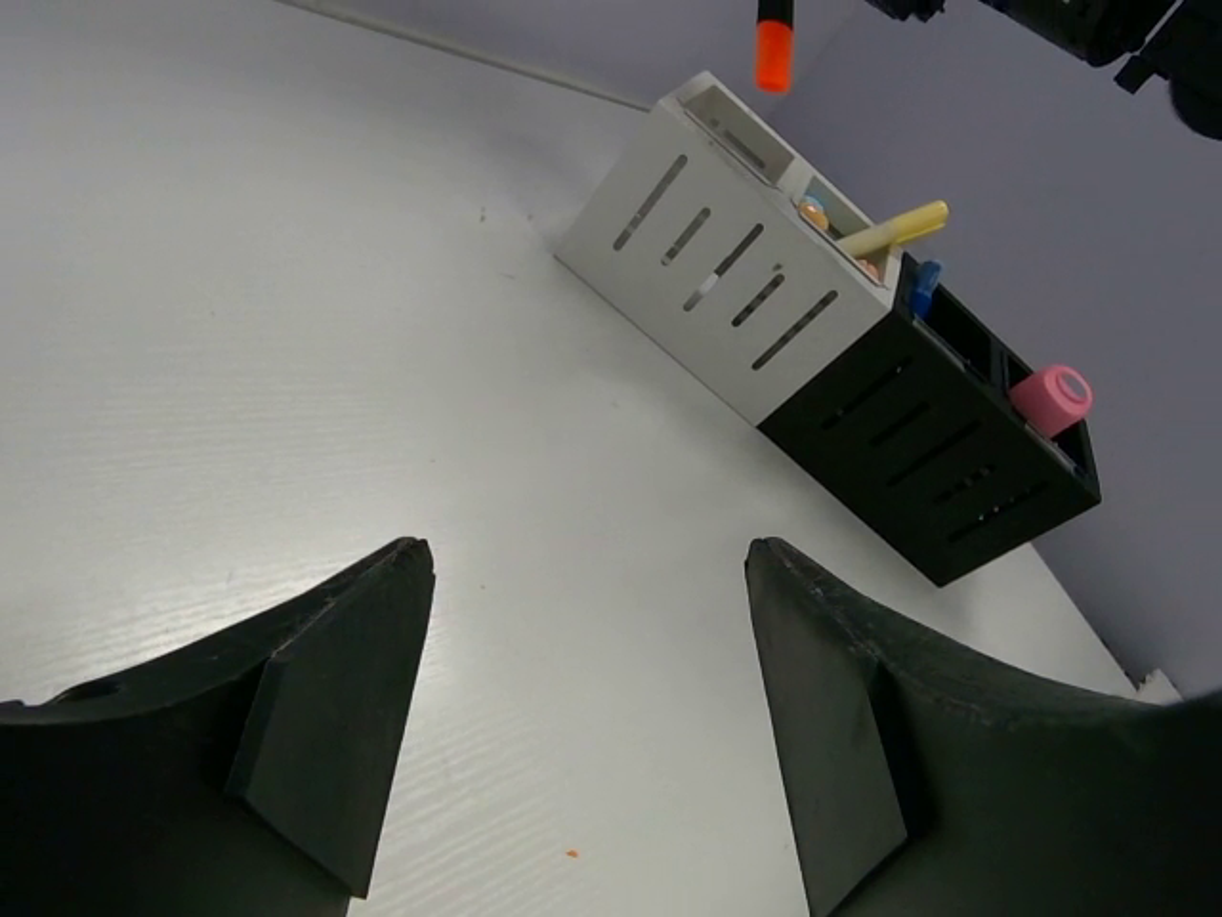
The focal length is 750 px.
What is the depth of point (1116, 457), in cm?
69.7
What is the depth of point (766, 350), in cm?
50.0
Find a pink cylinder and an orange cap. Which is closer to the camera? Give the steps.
Pink cylinder: at (1054, 396), depth ≈ 48.8 cm
Orange cap: at (774, 37), depth ≈ 41.6 cm
Depths: 41.6 < 48.8
Answer: orange cap
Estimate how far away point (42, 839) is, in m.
0.06
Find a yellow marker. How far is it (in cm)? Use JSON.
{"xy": [923, 220], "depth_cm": 49.5}
